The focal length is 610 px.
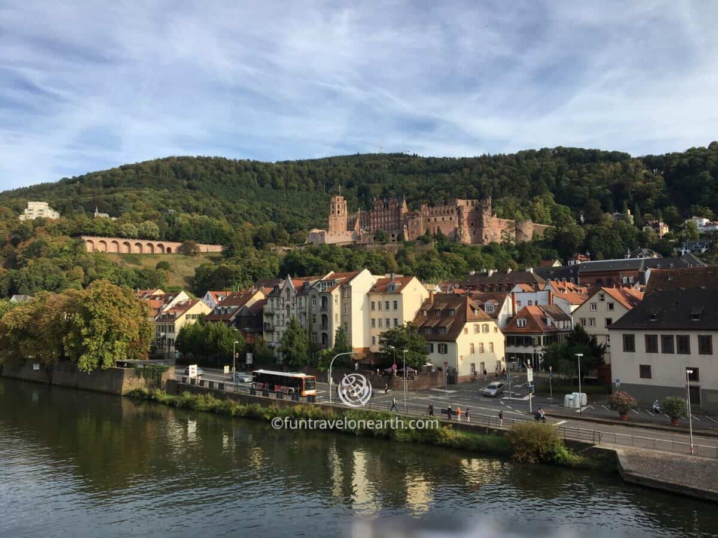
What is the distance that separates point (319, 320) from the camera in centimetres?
6244

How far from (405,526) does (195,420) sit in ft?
86.1

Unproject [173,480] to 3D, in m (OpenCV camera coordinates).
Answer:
(-9.28, 10.60, 30.38)

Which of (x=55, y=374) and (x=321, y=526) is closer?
(x=321, y=526)

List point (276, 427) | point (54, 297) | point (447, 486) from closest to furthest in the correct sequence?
point (447, 486) < point (276, 427) < point (54, 297)

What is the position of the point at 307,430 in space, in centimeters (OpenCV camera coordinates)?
(-342, 1079, 4069)

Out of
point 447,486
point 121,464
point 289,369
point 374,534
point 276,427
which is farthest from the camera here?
point 289,369

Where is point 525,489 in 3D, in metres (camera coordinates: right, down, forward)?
(7.45, 9.89, 27.27)

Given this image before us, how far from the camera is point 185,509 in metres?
26.2

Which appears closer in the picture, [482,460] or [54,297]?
[482,460]

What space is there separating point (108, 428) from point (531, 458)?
96.5 ft

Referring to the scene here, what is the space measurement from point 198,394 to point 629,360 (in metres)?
33.7

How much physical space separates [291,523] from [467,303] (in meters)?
35.3

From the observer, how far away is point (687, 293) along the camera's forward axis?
1553 inches

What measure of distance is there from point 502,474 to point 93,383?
46150mm

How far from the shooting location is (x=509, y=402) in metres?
43.1

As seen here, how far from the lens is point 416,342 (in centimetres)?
5256

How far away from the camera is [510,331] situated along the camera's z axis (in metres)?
62.4

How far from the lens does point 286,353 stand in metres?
58.2

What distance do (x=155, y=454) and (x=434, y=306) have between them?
31385 millimetres

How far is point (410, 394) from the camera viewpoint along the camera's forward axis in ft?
157

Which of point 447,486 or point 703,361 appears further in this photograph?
point 703,361

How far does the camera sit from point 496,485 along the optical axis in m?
27.7
